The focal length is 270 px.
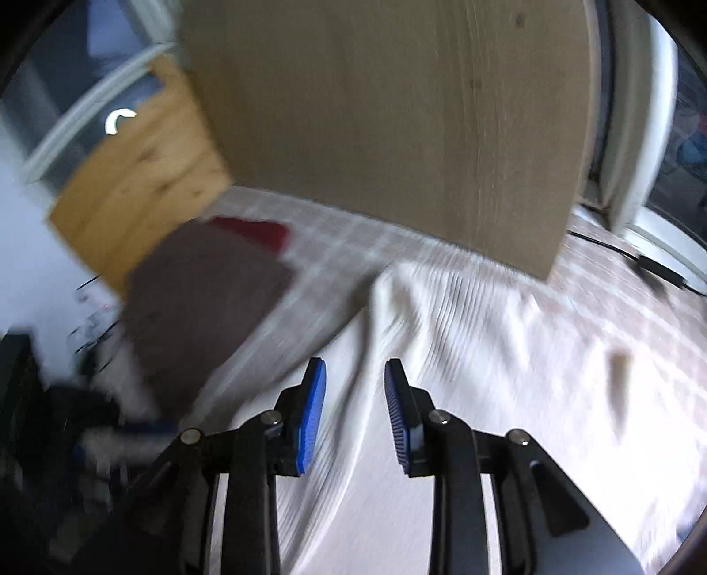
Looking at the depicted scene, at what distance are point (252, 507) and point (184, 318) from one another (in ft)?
0.859

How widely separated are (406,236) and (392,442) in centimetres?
19.3

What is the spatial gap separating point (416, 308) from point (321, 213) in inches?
7.20

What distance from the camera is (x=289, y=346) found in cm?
24.8

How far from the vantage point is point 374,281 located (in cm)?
25.8

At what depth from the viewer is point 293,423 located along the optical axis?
7.8cm

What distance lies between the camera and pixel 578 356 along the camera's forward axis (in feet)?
0.520

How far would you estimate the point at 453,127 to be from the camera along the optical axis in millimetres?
144

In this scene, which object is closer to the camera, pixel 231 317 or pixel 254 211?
pixel 231 317

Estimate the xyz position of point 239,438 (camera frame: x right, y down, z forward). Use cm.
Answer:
(-3.4, 4.3, 6.5)

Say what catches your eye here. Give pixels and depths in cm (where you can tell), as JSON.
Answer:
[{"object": "checked bedsheet", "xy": [336, 248], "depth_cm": 29.5}, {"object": "folded brown garment", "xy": [199, 301]}, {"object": "tall wooden panel", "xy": [398, 133], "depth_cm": 17.2}, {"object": "red cloth", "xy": [256, 232]}, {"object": "black cable", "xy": [641, 261]}]

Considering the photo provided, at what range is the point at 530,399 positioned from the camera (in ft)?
0.522

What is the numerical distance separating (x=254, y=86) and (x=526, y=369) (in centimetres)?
35.5

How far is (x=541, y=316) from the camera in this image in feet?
0.616

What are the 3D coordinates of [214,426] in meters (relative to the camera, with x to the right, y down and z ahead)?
(-0.144, 0.137, 0.224)

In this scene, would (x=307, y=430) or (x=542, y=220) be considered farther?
(x=542, y=220)

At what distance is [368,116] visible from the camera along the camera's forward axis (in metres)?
0.174

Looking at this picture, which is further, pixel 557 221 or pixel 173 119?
pixel 173 119
